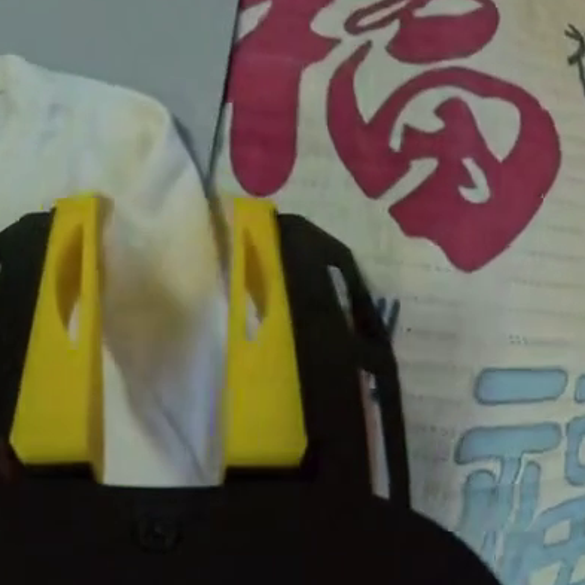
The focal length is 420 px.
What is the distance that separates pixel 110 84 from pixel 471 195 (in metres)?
0.297

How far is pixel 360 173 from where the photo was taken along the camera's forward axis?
11.91 inches

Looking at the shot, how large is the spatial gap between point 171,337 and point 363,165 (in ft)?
0.601

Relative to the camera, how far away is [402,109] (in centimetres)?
30.8

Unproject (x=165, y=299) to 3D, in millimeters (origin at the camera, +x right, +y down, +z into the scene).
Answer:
(-84, 6, 274)

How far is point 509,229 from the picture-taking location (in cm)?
31.3

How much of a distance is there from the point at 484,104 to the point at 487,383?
8.42 inches

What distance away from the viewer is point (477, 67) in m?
0.319

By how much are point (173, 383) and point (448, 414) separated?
198mm

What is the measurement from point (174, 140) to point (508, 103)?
0.280 meters

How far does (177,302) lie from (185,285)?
0.013 metres

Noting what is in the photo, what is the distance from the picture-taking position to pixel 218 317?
0.280 meters

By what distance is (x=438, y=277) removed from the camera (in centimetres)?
30.6

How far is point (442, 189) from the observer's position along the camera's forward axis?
0.309 metres

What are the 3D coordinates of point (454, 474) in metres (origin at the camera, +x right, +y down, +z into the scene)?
(0.126, 0.136, 0.303)

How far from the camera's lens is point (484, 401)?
0.307 metres

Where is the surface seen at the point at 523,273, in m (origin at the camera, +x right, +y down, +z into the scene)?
(0.181, -0.008, 0.314)

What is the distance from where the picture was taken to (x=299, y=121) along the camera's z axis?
0.300 metres
